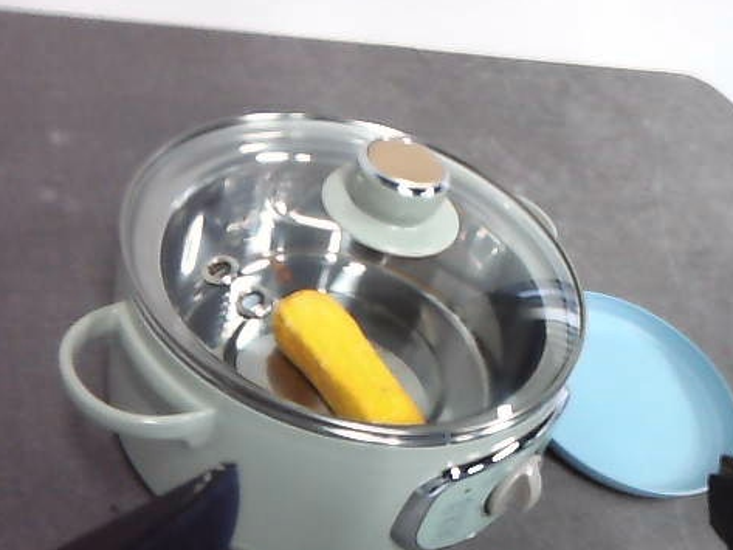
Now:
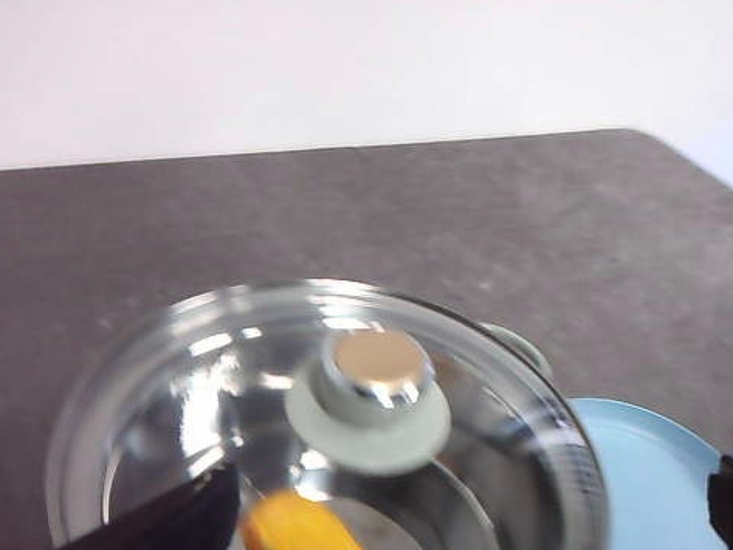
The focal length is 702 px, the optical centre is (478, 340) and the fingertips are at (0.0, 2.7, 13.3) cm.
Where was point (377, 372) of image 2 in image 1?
[402, 172]
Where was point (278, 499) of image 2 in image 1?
[306, 293]
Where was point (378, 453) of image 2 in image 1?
[393, 241]
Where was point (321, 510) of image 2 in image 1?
[340, 308]
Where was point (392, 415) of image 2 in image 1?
[409, 207]
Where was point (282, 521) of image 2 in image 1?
[307, 309]
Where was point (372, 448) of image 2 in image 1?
[389, 236]
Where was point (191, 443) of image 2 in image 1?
[241, 243]
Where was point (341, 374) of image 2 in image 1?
[371, 165]
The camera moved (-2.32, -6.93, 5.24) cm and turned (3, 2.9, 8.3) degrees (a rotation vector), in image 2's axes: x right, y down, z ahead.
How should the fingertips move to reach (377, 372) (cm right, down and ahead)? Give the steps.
Match in image 1: (402, 172)
Lens distortion: small
Corrected for the turn = (402, 172) rotated by (-3, -2.9, -8.3) degrees = (346, 224)
Shift in y = 224 - 372 = -148 px
Pixels from centre = 224 - 340 = -116 px
Depth = (focal length * move down - pixels from centre * move ahead) / shift = (702 * (-6.93) - (-116) * 5.24) / (-148) = (-4864.86 - (-607.84)) / (-148) = -4257.02 / (-148) = 28.8 cm
Right of the camera = (x - centre x) * depth / focal length = (377 - 478) * 28.8 / 702 = -4.1 cm
Down from the camera = (y - centre y) * depth / focal length = (372 - 340) * 28.8 / 702 = 1.3 cm
From the fingertips = (right, down, depth) - fingertips = (-4.1, 1.3, 28.8) - (0.0, 2.7, 13.3) = (-4.1, -1.4, 15.5) cm
Would the fingertips close on that exact spot? no
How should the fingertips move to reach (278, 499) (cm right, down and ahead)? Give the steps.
Match in image 1: (306, 293)
Lens distortion: small
Corrected for the turn = (306, 293) rotated by (-3, -2.9, -8.3) degrees = (266, 358)
Shift in y = 358 - 499 = -141 px
Pixels from centre = 358 - 340 = 18 px
Depth = (focal length * move down - pixels from centre * move ahead) / shift = (702 * (-6.93) - 18 * 5.24) / (-141) = (-4864.86 - 94.32) / (-141) = -4959.18 / (-141) = 35.2 cm
Right of the camera = (x - centre x) * depth / focal length = (278 - 478) * 35.2 / 702 = -10.0 cm
Down from the camera = (y - centre y) * depth / focal length = (499 - 340) * 35.2 / 702 = 8.0 cm
From the fingertips = (right, down, depth) - fingertips = (-10.0, 8.0, 35.2) - (0.0, 2.7, 13.3) = (-10.0, 5.3, 21.9) cm
Would the fingertips close on that exact spot? no
